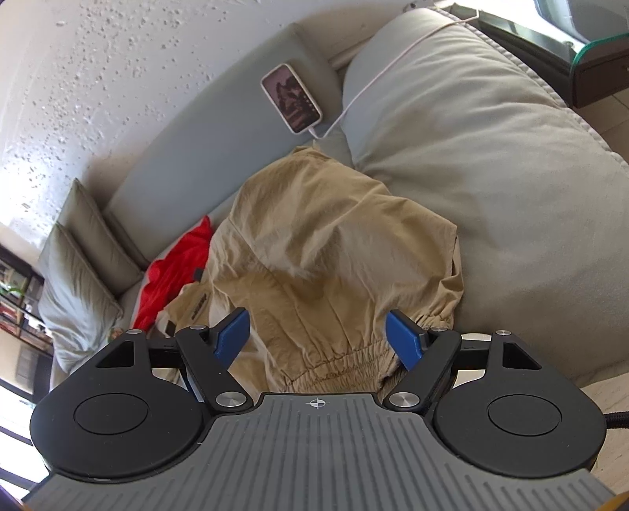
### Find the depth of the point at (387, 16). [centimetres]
The camera is separated from the point at (387, 16) by 58.2cm.

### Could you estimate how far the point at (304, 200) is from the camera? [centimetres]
Along the camera's viewing axis, the point at (304, 200) is 32.2cm out.

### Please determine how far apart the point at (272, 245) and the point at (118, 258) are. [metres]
The actual distance between the point at (272, 245) and the point at (118, 258) is close to 0.867m.

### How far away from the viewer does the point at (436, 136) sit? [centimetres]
The point at (436, 136) lies at roughly 35.8cm from the camera.

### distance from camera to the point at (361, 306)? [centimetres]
Looking through the camera, the point at (361, 306) is about 29.9cm away.

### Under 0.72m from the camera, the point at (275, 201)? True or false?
true

